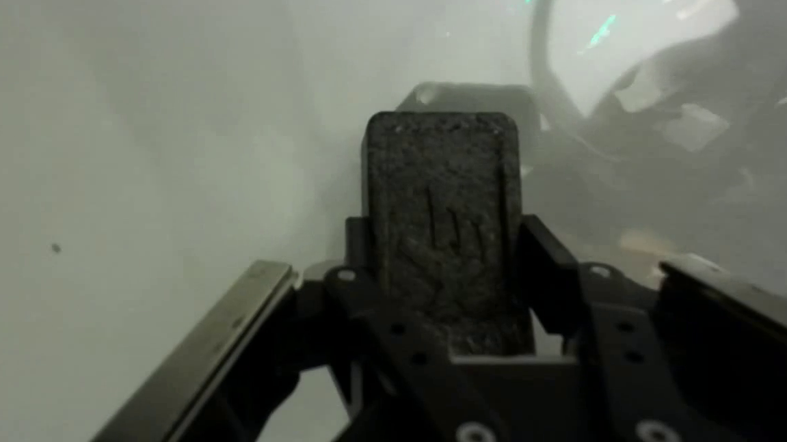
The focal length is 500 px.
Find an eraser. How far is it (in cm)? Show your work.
Location: (444, 169)
Opposite edges: (435, 112), (454, 349)
Apparent size = √((454 - 435)² + (349 - 112)²) = 238 px
Real size ≈ 7.7 cm
Depth = focal length × real size / apparent size = 500 × 7.7 / 238 = 16.2 cm
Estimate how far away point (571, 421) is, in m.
0.082
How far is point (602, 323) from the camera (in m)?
0.098
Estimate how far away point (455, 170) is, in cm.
16.6
